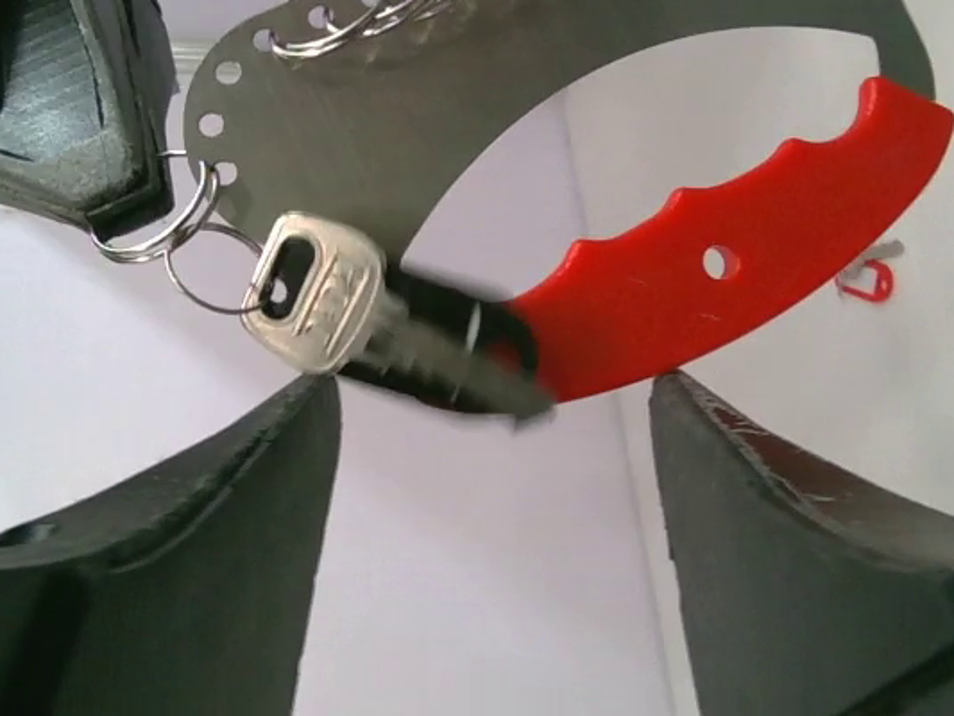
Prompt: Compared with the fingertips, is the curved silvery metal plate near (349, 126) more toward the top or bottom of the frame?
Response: top

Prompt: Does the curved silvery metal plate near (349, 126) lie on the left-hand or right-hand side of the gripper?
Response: left

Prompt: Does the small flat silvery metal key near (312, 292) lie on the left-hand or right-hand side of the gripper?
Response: left

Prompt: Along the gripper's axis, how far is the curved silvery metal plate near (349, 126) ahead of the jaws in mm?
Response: ~18 mm

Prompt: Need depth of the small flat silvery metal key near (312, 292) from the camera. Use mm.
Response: ~121 mm

